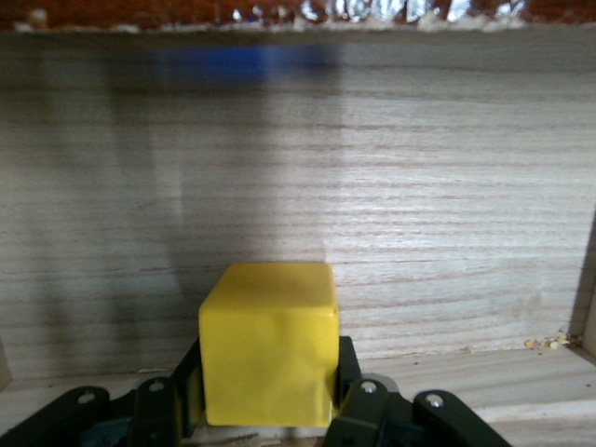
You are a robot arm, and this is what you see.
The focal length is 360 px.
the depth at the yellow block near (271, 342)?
12.4 centimetres.
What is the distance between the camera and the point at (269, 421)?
13.1 centimetres.
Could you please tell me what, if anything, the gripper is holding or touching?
The gripper appears to be holding a yellow block between its black fingers.
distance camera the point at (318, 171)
16.2 centimetres.
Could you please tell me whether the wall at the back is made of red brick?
No, it's pale, wood-grained material.
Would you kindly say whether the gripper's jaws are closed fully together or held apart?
The jaws are held apart, with an object between them.
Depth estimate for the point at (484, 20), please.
7.0 centimetres.
